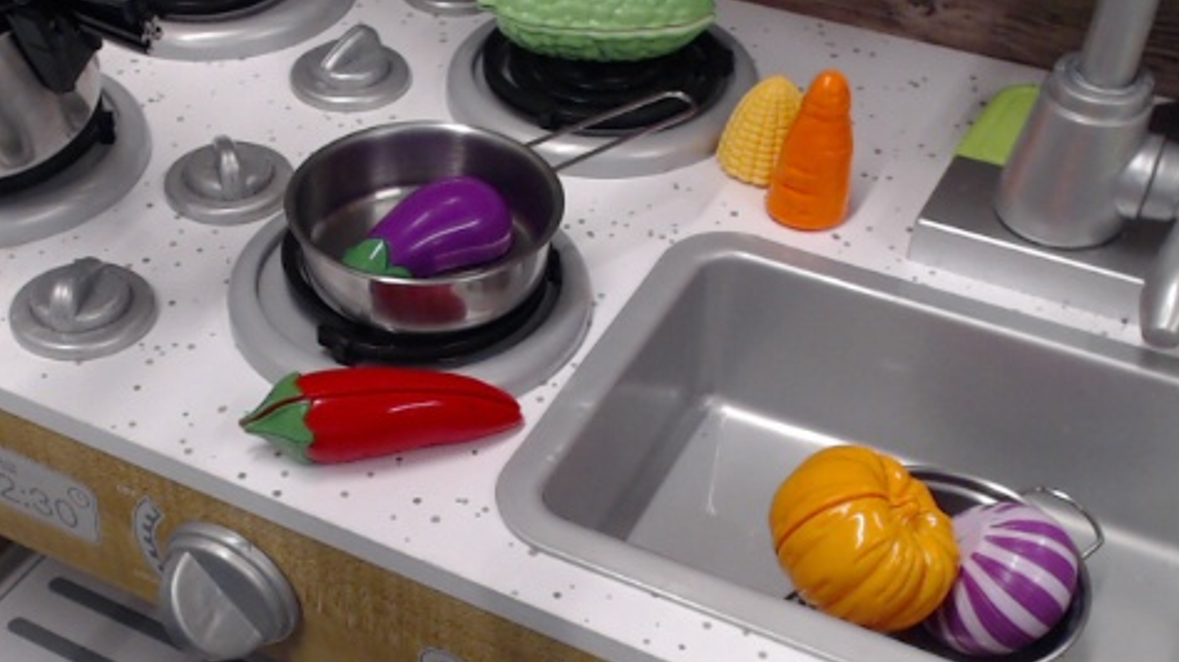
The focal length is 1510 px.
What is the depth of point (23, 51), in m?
0.546
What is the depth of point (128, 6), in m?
0.496
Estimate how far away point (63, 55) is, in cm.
52.5
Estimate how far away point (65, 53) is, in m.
0.524
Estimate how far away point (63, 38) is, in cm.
51.8
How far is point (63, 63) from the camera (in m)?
0.530
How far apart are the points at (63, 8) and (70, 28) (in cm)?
1.0
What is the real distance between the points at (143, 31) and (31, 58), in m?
0.069
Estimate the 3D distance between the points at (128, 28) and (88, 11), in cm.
1.6
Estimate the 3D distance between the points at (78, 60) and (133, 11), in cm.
5.8
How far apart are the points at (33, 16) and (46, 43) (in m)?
0.014
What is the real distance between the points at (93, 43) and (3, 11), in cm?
3.7
